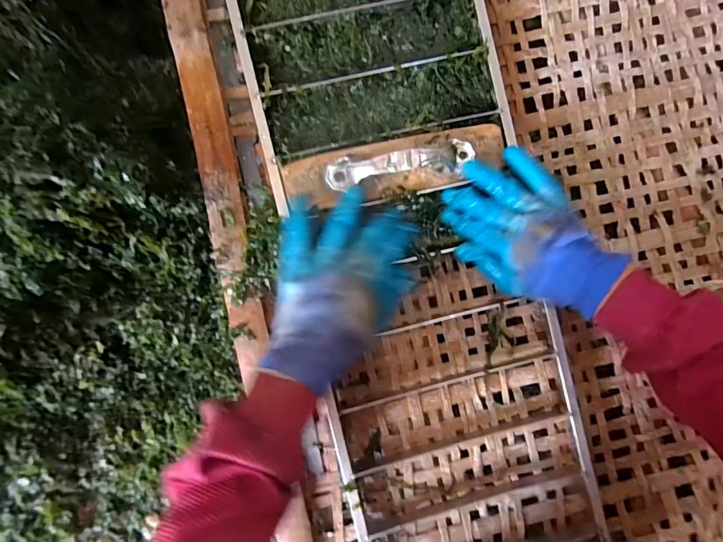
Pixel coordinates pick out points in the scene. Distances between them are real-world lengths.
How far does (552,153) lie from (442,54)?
0.154 metres

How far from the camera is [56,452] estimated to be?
1.628ft

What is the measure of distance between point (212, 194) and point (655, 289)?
413mm

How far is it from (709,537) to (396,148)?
540mm

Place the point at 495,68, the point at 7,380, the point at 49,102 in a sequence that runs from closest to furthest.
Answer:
the point at 495,68 < the point at 49,102 < the point at 7,380

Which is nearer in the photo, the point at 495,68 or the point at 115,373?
the point at 495,68

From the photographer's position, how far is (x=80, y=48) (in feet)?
1.491

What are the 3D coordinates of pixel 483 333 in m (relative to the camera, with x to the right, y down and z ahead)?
(0.131, 0.067, 0.424)

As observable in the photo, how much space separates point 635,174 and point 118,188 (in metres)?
0.548

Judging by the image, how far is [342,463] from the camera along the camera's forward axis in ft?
1.322

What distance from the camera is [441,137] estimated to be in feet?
1.285

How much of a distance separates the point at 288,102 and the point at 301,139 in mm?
38

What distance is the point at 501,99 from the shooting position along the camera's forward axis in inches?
15.55

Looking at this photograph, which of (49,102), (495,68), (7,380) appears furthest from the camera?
(7,380)

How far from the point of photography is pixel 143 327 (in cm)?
51.8

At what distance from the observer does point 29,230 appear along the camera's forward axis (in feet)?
1.456

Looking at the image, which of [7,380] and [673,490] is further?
[7,380]

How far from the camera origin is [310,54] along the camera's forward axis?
16.19 inches

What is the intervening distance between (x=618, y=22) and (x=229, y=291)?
49.3 centimetres

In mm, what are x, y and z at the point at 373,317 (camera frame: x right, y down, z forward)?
(12, 42, 368)

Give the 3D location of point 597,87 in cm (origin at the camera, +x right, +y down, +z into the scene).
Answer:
(25.4, -19.7, 41.1)

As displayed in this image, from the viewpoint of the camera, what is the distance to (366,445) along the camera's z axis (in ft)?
1.382

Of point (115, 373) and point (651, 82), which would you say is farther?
point (115, 373)
